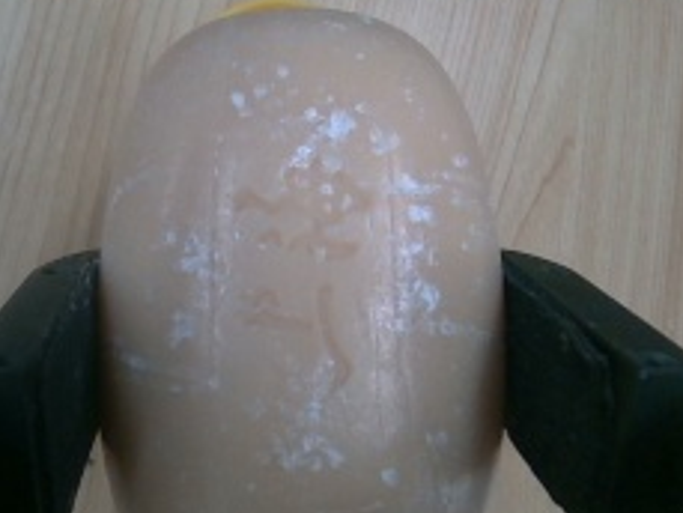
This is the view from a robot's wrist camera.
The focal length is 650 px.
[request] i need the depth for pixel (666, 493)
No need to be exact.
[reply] 0.07m
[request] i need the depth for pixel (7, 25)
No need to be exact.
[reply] 0.18m
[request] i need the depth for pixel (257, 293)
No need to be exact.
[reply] 0.07m
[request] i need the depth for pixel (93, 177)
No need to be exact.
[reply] 0.18m
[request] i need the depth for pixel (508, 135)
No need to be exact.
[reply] 0.22m
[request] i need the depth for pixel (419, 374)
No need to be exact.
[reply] 0.07m
